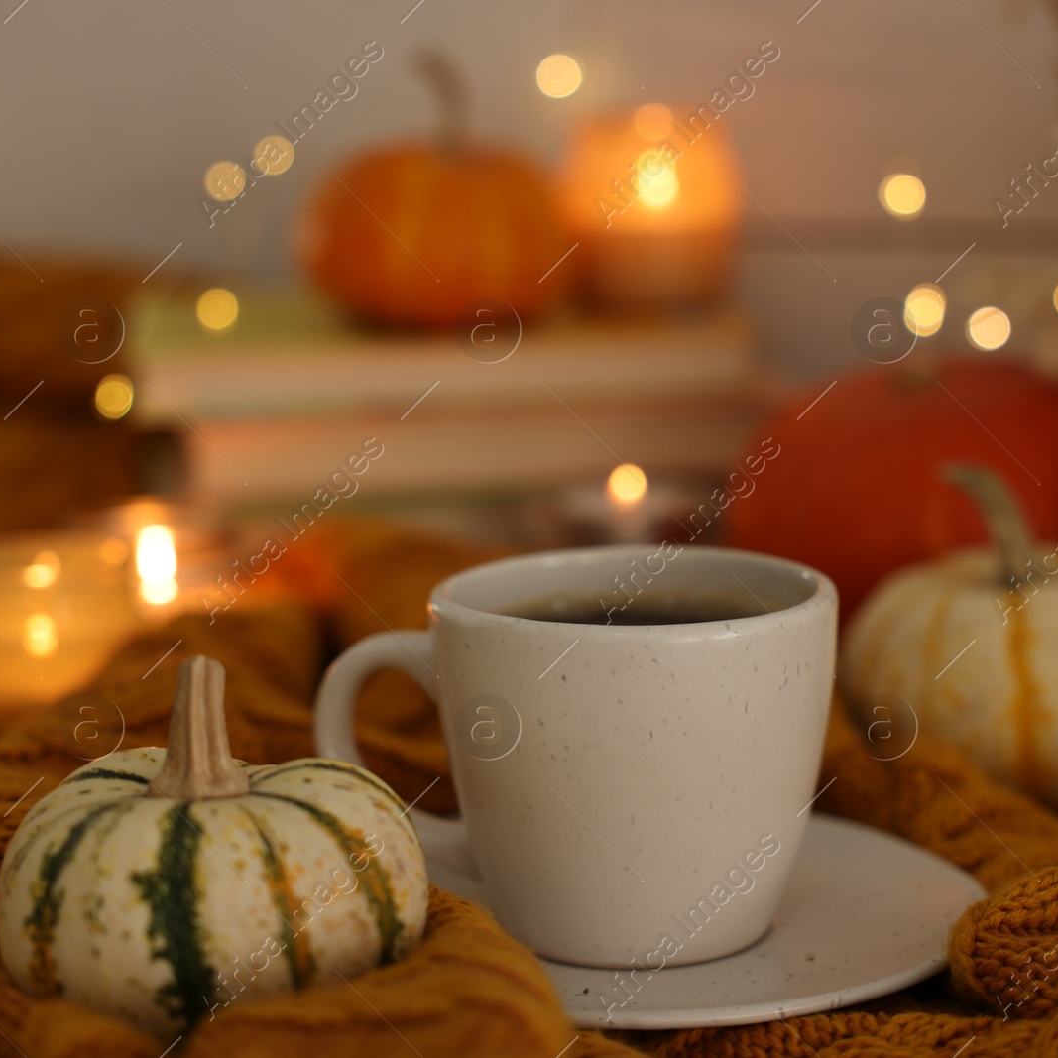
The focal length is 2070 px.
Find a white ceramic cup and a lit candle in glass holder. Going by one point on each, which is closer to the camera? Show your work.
White ceramic cup: pixel (617, 745), depth ≈ 44.1 cm
Lit candle in glass holder: pixel (32, 616), depth ≈ 58.9 cm
Compare the depths: 44.1 < 58.9
Closer to the camera: white ceramic cup
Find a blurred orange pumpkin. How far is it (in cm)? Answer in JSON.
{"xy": [900, 454], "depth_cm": 67.4}
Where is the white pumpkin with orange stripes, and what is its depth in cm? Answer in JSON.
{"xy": [207, 875], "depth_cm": 38.6}
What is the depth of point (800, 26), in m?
0.900
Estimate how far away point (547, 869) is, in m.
0.456
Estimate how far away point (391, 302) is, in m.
0.848
